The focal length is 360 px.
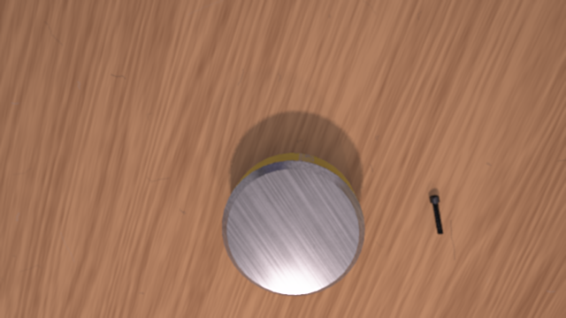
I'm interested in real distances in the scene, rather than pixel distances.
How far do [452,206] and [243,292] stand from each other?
0.509 feet

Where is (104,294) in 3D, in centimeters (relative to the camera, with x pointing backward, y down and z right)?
(-26.3, 10.0, -13.1)

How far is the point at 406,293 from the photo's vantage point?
248 mm

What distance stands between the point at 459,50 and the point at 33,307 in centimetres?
34.8

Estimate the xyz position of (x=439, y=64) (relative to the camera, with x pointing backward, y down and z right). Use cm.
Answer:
(-21.9, -5.8, 9.6)

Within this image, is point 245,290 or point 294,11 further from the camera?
point 245,290

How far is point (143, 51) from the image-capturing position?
0.228 m

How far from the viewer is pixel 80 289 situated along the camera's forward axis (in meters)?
0.263

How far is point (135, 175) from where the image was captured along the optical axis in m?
0.244

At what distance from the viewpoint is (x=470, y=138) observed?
0.226 meters

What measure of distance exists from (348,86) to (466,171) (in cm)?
9.4

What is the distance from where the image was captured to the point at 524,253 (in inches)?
9.37

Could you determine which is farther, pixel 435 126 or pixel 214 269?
pixel 214 269

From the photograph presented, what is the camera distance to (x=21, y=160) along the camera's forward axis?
0.247 metres

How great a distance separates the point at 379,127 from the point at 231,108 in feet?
0.316

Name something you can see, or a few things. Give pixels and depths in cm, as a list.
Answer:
- can [293,225]: 20.7 cm
- bolt [436,211]: 23.1 cm

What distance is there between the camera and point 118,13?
225 millimetres

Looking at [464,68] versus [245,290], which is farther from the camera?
[245,290]
